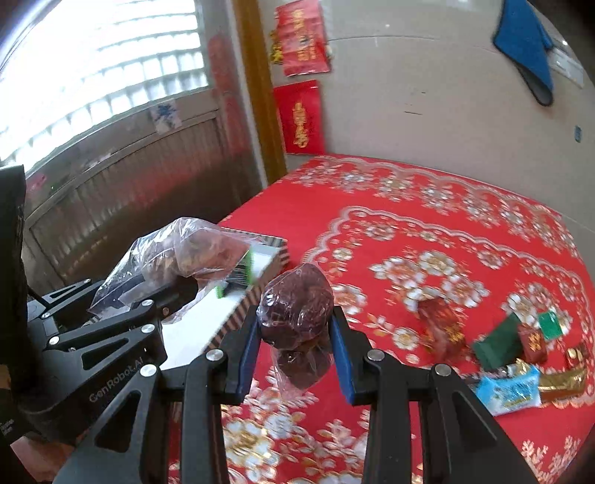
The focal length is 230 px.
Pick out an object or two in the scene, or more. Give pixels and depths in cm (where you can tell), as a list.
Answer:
- tray (257, 293)
- red floral tabletop (427, 231): 34.0 cm

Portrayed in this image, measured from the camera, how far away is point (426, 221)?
1.178ft

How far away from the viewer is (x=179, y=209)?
0.572 metres

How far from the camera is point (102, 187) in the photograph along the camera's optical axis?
1.201ft

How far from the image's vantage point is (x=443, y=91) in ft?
1.279

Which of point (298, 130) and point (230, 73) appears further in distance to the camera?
point (298, 130)

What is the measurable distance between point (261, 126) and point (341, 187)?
0.397 m

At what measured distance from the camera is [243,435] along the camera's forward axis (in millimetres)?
158

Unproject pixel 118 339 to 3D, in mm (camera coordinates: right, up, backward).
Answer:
(-78, -39, -73)

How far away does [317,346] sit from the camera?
10.9 centimetres

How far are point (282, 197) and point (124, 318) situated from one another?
43.6 centimetres

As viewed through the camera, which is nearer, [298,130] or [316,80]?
[316,80]

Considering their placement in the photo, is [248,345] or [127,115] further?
[127,115]

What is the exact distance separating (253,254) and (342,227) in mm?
152

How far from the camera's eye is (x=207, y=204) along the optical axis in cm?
65.1

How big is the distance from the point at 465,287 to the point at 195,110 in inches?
28.04

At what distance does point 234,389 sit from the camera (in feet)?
0.203

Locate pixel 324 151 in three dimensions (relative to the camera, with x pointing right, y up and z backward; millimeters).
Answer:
(97, 326, -697)
